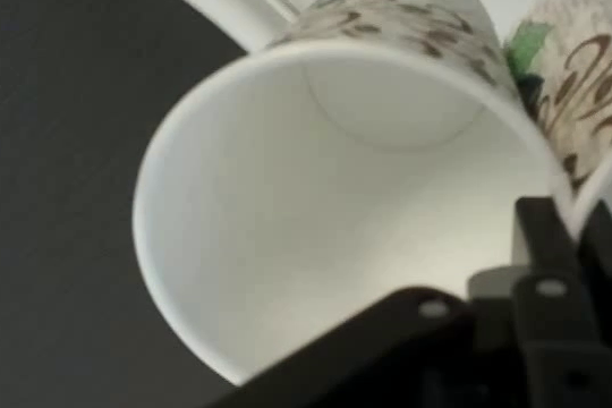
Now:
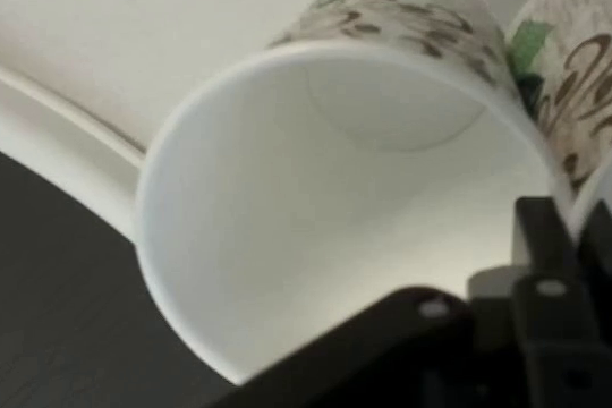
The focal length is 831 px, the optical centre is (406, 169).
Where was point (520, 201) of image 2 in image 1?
moved
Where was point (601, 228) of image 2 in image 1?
on the gripper
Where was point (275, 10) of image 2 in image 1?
out of view
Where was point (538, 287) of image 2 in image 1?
on the gripper
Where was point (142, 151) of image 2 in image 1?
out of view
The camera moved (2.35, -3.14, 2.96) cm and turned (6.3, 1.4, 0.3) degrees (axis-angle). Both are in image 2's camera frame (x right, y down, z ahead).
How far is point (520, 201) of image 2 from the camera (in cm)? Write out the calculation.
Match in image 1: it moved, so can't triangulate
Depth by eye ≈ 16.5 cm
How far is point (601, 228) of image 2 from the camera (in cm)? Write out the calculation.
Match in image 1: it moves with the camera, so can't triangulate
Depth by eye ≈ 15.3 cm
